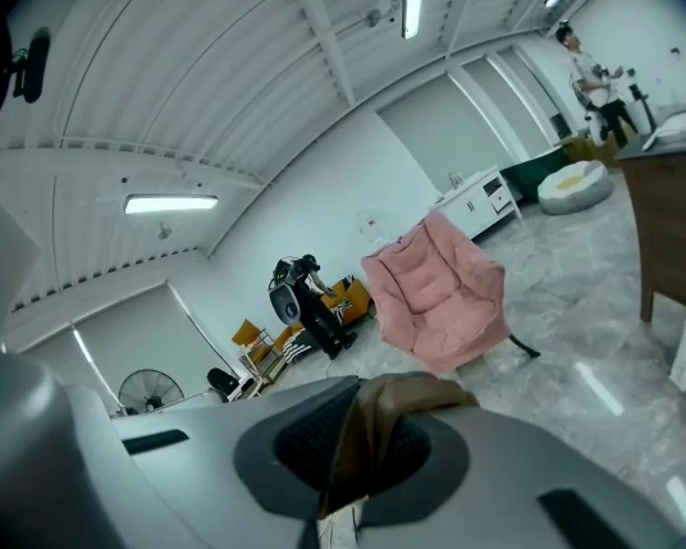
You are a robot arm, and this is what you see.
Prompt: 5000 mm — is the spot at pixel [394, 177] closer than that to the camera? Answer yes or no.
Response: Yes

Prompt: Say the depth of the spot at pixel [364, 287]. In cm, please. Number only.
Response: 313.5

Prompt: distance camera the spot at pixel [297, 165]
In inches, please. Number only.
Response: 114.0

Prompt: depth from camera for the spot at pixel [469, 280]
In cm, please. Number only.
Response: 82.8

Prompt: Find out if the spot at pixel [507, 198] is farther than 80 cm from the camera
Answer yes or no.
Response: Yes

